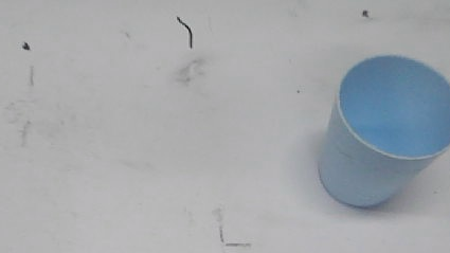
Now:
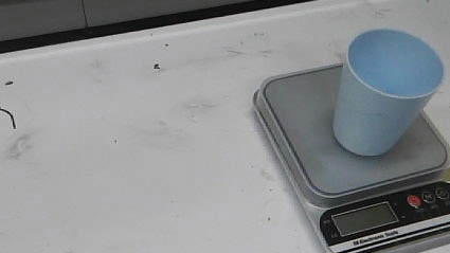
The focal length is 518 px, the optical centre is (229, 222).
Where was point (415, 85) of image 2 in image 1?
out of view
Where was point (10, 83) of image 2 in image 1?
out of view
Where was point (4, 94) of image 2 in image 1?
[188, 6]
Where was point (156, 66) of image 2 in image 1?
[364, 12]
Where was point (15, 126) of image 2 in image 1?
[192, 45]
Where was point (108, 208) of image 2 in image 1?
[272, 169]
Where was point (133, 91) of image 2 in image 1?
[331, 37]
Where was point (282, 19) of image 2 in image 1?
out of view
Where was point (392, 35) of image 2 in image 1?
out of view
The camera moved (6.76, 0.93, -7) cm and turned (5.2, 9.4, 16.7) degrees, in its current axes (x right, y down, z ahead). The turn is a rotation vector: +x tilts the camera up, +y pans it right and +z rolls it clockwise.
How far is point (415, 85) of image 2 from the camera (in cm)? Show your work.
In image 1: out of view, so can't triangulate
Depth by eye: about 42.2 cm
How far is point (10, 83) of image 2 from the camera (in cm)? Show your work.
In image 1: out of view, so can't triangulate
Depth by eye: about 51.8 cm
